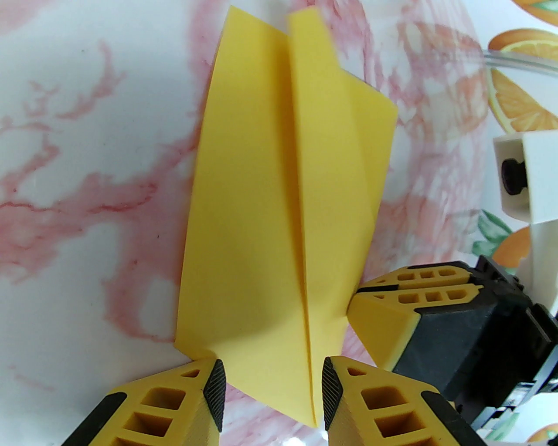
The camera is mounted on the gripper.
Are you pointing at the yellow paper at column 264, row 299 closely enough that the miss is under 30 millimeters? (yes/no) Yes.
